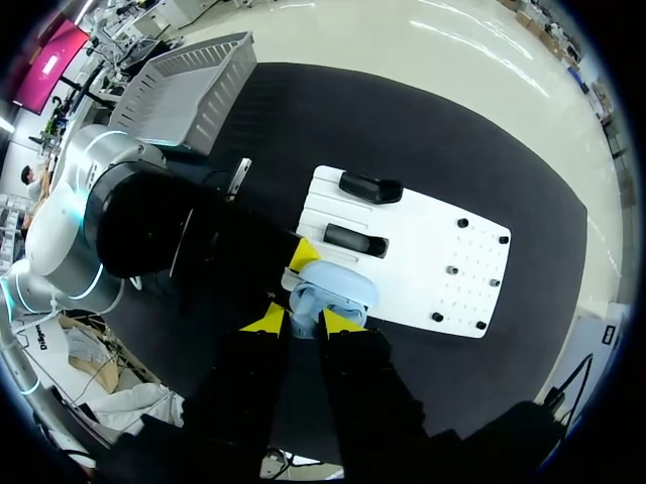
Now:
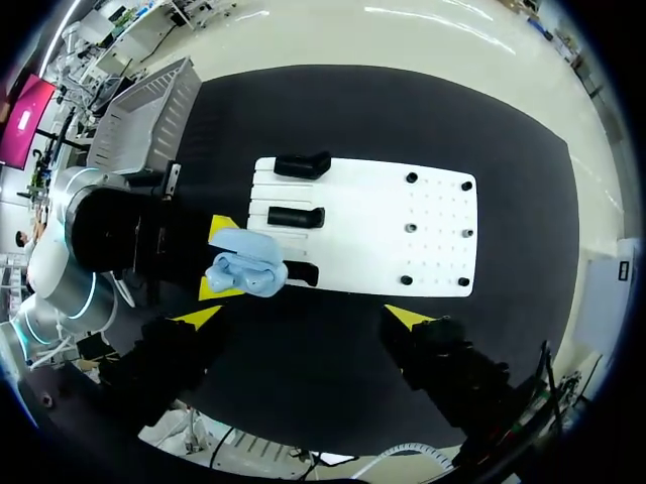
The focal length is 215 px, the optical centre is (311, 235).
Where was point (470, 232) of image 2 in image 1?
[497, 282]
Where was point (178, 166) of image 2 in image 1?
[248, 162]
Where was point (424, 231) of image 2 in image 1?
[461, 275]
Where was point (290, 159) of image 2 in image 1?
[357, 178]
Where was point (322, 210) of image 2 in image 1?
[386, 241]
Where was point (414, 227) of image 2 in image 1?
[455, 270]
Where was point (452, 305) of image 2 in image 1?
[466, 343]
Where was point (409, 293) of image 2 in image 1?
[436, 329]
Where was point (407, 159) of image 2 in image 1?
[460, 203]
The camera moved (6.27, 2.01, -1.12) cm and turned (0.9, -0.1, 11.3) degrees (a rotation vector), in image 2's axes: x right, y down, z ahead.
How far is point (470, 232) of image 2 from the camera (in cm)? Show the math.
In image 1: (497, 282)
Lens distortion: too large to triangulate
Estimated depth ≈ 20.8 cm
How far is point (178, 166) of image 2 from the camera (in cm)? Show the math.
In image 1: (248, 162)
Lens distortion: too large to triangulate
Estimated depth ≈ 15.3 cm
